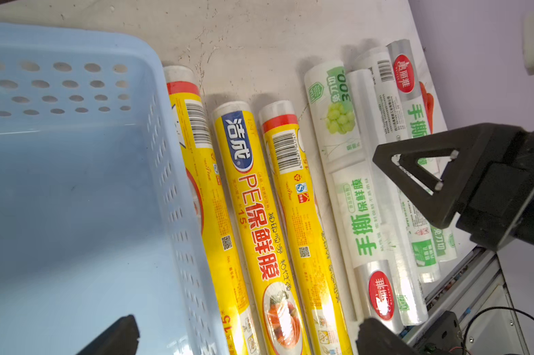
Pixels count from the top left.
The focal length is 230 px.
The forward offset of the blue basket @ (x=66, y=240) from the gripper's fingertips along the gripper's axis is 8.4 cm.
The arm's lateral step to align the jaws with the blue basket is 14.4 cm left.
